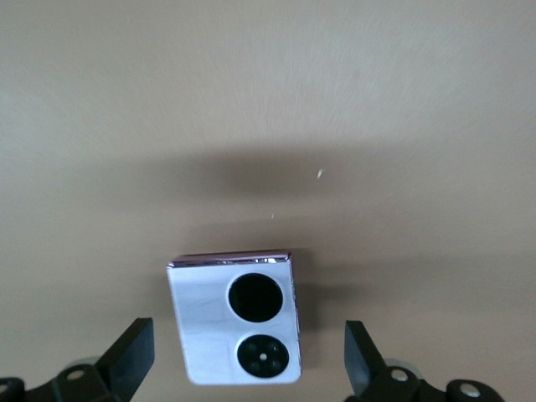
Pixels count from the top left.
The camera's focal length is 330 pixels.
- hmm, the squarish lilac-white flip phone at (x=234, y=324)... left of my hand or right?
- left
